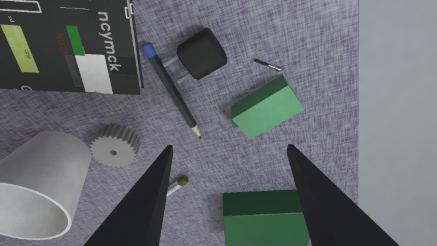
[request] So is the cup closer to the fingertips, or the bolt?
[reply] The bolt.
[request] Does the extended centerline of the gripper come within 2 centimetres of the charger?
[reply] No.
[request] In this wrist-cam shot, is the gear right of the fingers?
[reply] No.
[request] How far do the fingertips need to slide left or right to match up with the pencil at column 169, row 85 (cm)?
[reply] Left 5.1 centimetres.
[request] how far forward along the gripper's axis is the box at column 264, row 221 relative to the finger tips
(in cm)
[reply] 5.8 centimetres.
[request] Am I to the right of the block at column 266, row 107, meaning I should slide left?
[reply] No.
